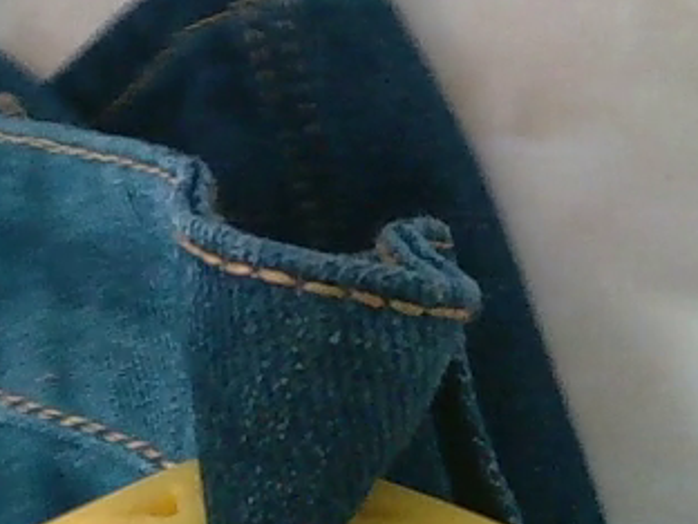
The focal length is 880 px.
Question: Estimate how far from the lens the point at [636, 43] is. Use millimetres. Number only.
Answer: 121

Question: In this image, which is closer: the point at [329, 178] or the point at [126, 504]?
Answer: point at [126, 504]

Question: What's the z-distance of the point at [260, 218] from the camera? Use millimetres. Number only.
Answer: 143

